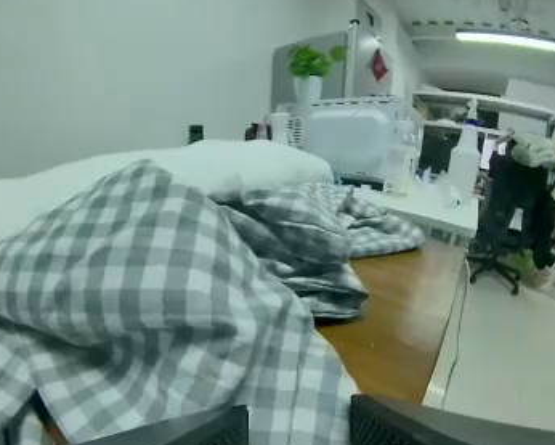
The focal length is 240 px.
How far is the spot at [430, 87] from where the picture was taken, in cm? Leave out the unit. 319.2
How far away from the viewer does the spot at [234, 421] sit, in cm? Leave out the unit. 7.4
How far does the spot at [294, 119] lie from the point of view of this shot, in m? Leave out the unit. 0.825
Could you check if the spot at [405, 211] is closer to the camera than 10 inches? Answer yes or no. No.
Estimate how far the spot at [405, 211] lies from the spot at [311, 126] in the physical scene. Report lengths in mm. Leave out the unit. 467
